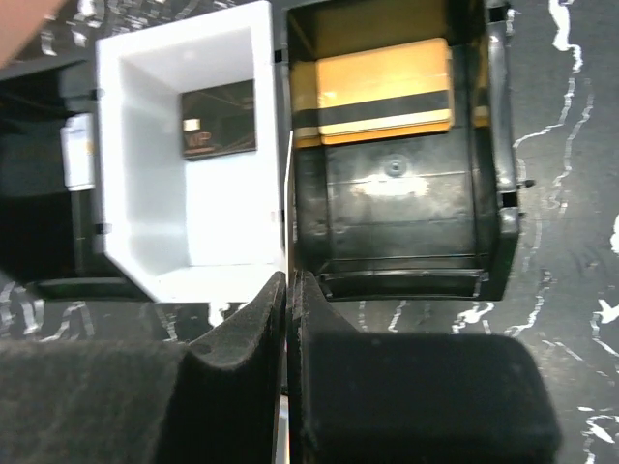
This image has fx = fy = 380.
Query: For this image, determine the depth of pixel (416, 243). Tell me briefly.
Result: That's 26.5 cm.
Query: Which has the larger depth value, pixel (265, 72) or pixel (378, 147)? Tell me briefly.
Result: Pixel (378, 147), by depth.
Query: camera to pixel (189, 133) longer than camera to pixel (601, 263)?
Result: Yes.
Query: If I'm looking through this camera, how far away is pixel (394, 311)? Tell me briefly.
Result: About 27.1 cm.
